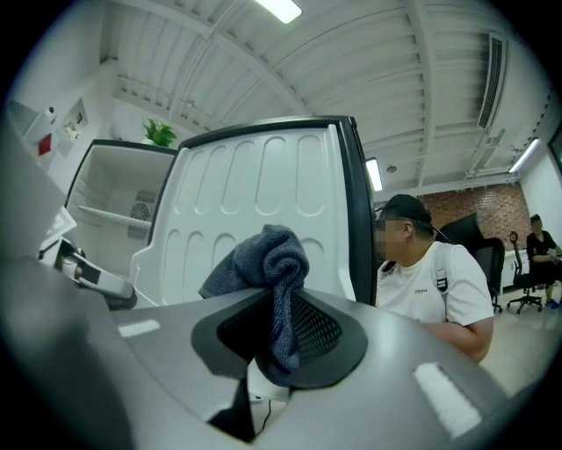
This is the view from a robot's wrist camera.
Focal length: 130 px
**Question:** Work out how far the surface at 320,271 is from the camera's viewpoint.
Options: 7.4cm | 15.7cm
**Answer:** 15.7cm

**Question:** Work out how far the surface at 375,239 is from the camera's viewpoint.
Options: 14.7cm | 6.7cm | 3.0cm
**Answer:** 14.7cm

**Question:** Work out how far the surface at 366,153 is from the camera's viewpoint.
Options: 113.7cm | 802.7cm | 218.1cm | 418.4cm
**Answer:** 218.1cm

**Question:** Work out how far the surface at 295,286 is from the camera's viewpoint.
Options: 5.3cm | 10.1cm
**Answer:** 10.1cm

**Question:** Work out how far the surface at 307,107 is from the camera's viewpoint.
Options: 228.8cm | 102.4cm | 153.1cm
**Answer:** 153.1cm

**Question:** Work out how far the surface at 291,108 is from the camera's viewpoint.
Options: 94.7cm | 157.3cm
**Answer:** 157.3cm

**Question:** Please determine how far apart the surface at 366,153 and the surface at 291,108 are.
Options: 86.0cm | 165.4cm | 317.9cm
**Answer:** 165.4cm

